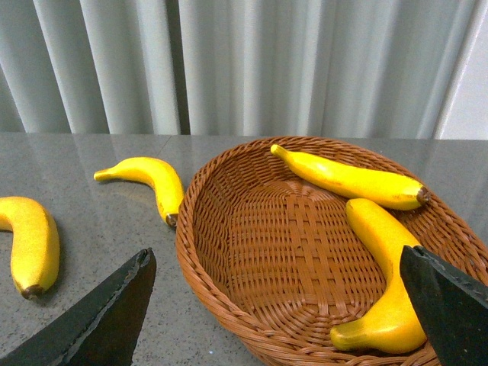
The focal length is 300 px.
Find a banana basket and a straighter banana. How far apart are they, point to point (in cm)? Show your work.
Banana basket: at (282, 229), depth ≈ 34.7 cm
Straighter banana: at (348, 179), depth ≈ 36.7 cm
Difference across the image ≈ 10.0 cm
Depth difference = 36.7 - 34.7 = 2.0 cm
Total distance = √(difference across the image² + depth difference²) = √(10.0² + 2.0²) = 10.2 cm
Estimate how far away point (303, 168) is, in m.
0.409
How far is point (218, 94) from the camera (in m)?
0.646
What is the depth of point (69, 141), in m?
0.607
